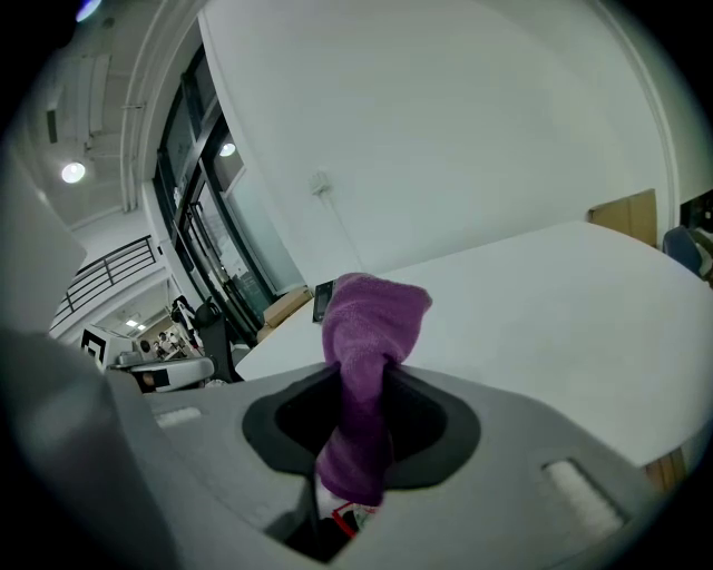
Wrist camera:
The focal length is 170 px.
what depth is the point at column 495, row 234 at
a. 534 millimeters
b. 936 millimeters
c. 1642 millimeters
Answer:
a.
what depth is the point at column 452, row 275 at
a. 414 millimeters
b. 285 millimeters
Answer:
a.
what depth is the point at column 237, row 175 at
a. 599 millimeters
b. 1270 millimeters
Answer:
b.
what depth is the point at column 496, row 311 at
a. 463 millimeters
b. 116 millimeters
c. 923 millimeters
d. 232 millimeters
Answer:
d.
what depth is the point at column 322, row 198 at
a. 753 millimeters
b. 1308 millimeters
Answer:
a.
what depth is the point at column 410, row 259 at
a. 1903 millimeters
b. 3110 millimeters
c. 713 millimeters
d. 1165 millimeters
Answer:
c.
